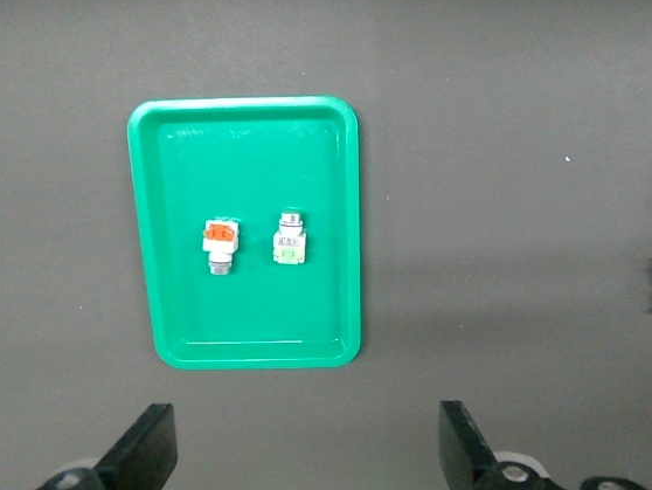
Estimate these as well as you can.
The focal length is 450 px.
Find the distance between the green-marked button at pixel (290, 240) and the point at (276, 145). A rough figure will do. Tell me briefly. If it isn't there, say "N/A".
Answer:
Approximately 115 millimeters.
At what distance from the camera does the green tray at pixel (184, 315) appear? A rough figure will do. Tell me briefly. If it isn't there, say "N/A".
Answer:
Around 596 millimeters.
